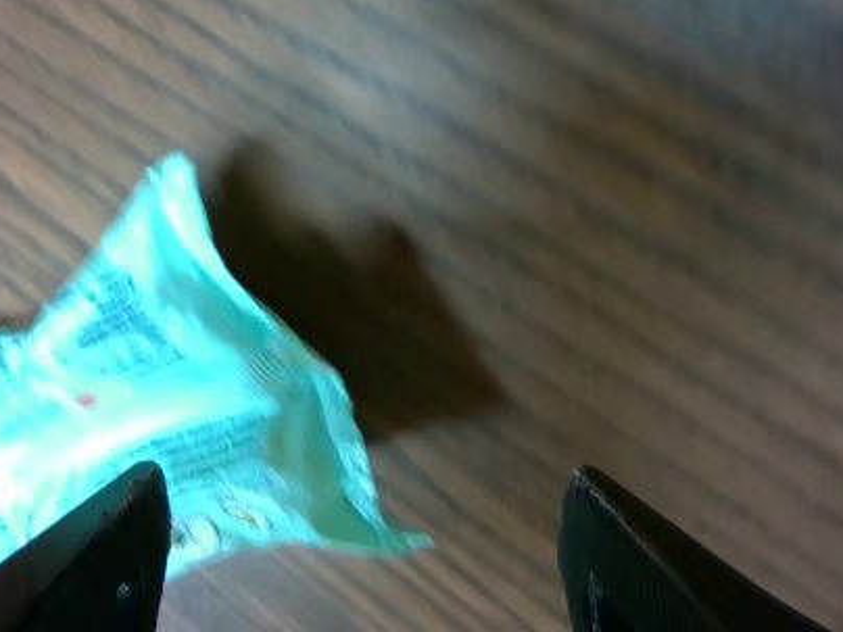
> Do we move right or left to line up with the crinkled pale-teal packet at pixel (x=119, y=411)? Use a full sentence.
To center on the crinkled pale-teal packet at pixel (x=119, y=411), the arm must translate left.
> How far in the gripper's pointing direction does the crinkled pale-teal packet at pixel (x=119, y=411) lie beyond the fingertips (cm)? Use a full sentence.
For the fingertips to be even with the crinkled pale-teal packet at pixel (x=119, y=411), the arm must advance 3.5 cm.
